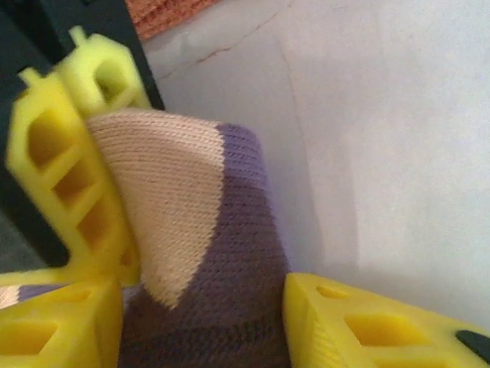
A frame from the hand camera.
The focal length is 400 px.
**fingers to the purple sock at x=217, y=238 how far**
1.6 cm

